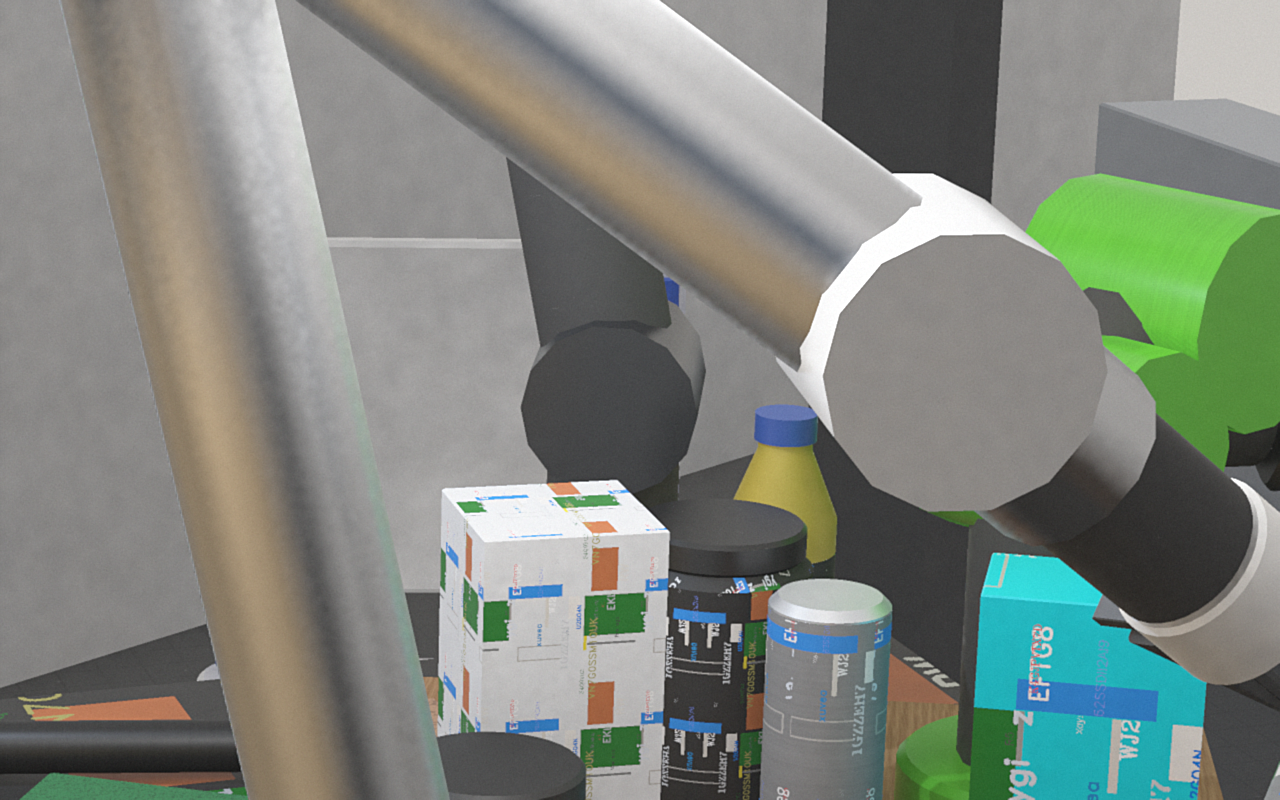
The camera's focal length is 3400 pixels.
Farther one, the point at [410, 264] or the point at [772, 577]?
point at [410, 264]

how far away is the point at [1080, 223] from the camera in this shot
(Unit: m) Just the number.
1.54

Estimate the camera's range to the point at [1151, 714]. (Unit: m) Just the number.
1.39

